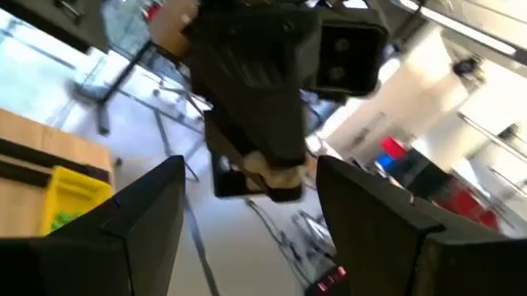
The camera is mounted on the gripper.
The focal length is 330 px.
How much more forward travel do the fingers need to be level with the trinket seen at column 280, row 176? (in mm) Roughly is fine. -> 14
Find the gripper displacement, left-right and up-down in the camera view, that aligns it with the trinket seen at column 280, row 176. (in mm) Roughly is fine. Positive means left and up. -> [-11, -12]
